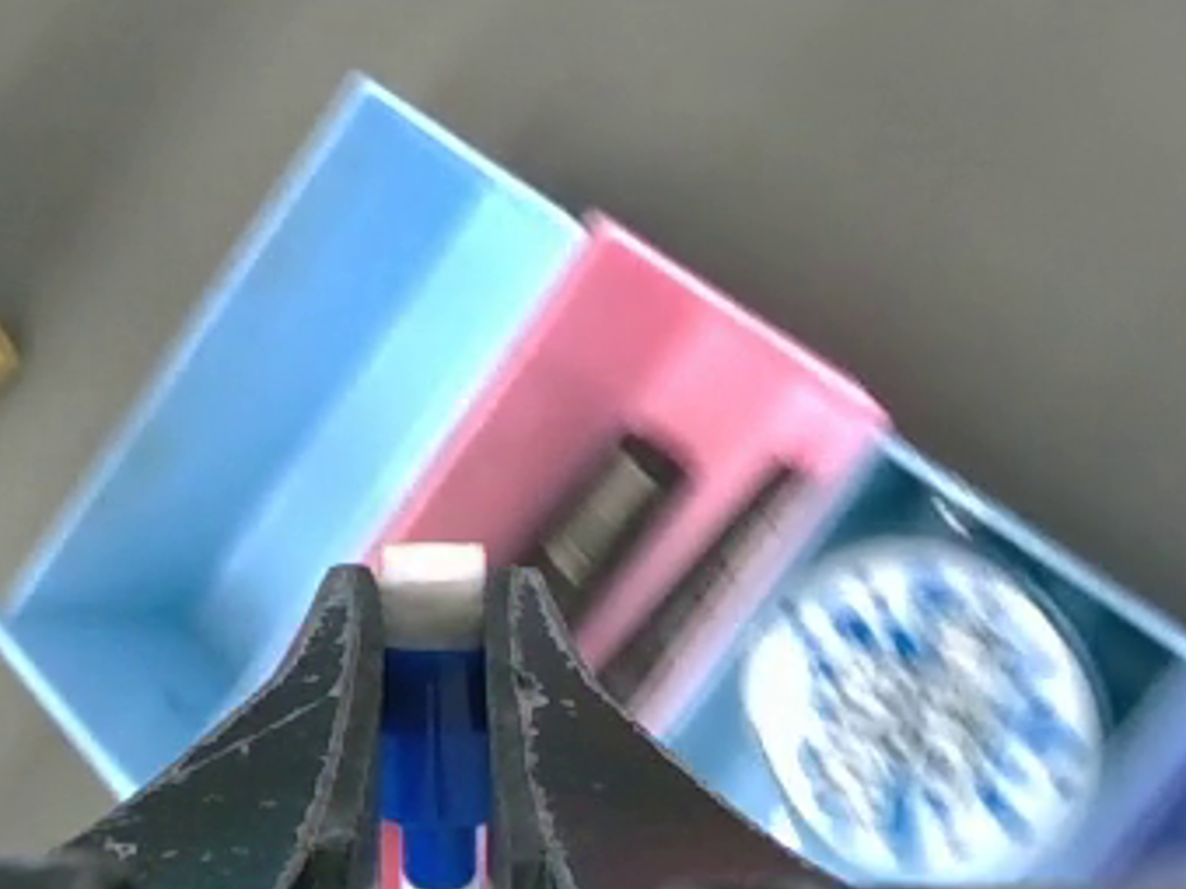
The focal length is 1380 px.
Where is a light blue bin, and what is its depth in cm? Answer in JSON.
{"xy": [393, 267], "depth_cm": 37.7}
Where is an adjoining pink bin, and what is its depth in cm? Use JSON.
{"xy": [634, 348], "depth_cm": 34.0}
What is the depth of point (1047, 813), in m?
0.241
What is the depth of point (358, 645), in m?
0.116
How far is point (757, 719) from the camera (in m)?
0.264
